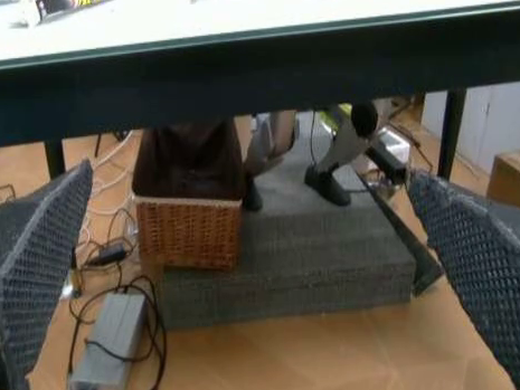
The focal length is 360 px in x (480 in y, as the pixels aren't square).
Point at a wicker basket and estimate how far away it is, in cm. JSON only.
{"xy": [186, 232], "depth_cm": 107.4}
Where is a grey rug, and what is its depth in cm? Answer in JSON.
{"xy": [313, 255], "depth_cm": 114.7}
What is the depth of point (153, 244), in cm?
108.6
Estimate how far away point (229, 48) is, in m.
0.223
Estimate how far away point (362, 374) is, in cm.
96.0
